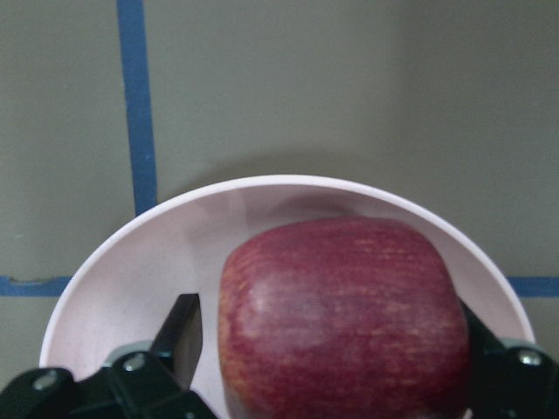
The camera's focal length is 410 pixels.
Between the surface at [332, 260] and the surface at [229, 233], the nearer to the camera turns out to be the surface at [332, 260].
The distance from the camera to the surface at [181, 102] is 0.157 m.
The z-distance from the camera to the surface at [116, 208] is 0.169 m.
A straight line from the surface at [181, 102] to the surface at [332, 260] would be 0.091 m long.
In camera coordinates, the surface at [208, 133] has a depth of 0.160 m.
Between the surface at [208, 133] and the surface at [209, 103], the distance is 0.012 m.
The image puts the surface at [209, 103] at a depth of 0.157 m.
